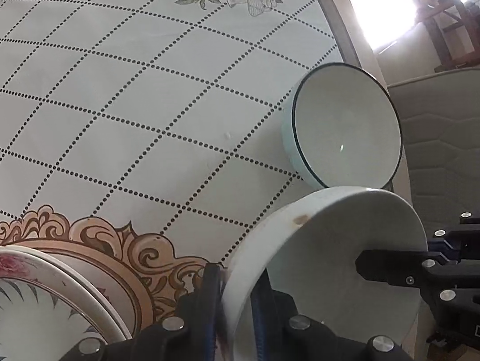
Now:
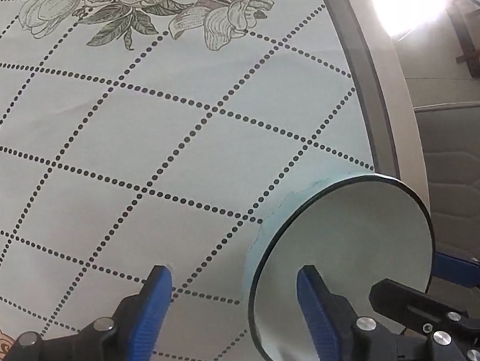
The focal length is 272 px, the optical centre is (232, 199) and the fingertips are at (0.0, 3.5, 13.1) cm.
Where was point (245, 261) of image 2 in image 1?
[282, 137]
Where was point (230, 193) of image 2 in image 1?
[265, 91]
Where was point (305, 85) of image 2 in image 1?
[307, 40]
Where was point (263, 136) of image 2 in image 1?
[284, 63]
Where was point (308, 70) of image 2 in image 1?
[309, 32]
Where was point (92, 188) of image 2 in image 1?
[175, 80]
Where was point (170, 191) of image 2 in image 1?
[229, 86]
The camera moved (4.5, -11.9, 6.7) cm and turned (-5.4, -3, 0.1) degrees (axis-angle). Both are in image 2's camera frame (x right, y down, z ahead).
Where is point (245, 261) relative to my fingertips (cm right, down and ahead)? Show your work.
Same point in image 1: (282, 137)
Lens distortion: small
Without the rotation = (282, 137) rotated by (5.4, 3, -0.1) degrees = (298, 108)
Disparity in y = 108 − 261 = -153 px
Pixels from centre = 108 − 199 = -91 px
Depth = (focal length × move down − pixels from centre × move ahead) / disparity = (272 × (-11.9) − (-91) × 6.7) / (-153) = (-3236.8 − (-609.7)) / (-153) = -2627.1 / (-153) = 17.2 cm
Right of the camera = (x − centre x) × depth / focal length = (245 − 232) × 17.2 / 272 = 0.8 cm
Down from the camera = (y − centre y) × depth / focal length = (261 − 199) × 17.2 / 272 = 3.9 cm
Offset = (right, down, depth) − fingertips = (0.8, 3.9, 17.2) − (0.0, 3.5, 13.1) = (0.8, 0.4, 4.1) cm
Between the fingers? no
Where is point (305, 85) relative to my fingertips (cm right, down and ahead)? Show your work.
Same point in image 1: (307, 40)
Lens distortion: too large to triangulate
Estimated depth ≈ 15.9 cm
Right of the camera ≈ 4.6 cm
Down from the camera ≈ -7.2 cm
Offset = (right, down, depth) − fingertips = (4.6, -7.2, 15.9) − (0.0, 3.5, 13.1) = (4.6, -10.7, 2.8) cm
Between the fingers? no
